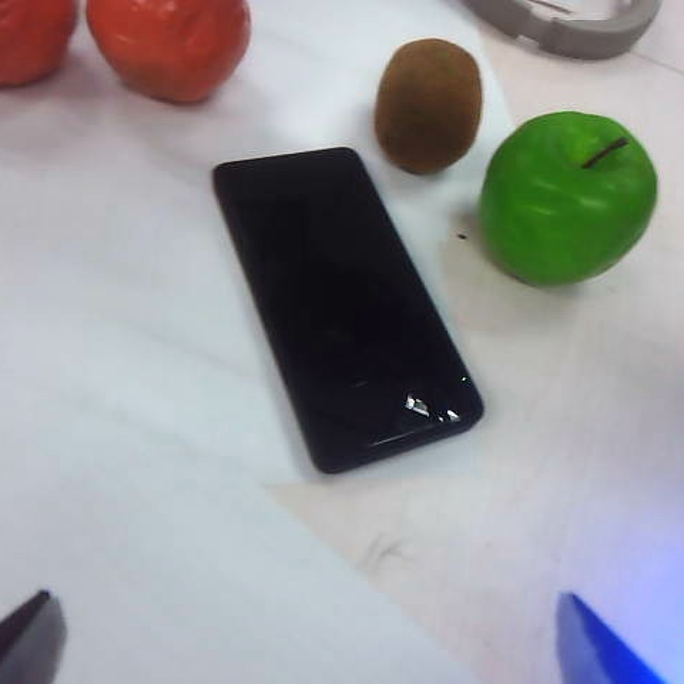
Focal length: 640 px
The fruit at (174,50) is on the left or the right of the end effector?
left
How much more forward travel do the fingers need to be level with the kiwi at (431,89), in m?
0.282
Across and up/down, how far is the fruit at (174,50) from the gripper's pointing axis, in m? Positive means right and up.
(-0.085, 0.052)
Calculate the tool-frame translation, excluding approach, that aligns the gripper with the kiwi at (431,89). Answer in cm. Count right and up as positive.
(3.8, 3.3)
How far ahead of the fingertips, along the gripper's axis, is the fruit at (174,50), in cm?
27.0
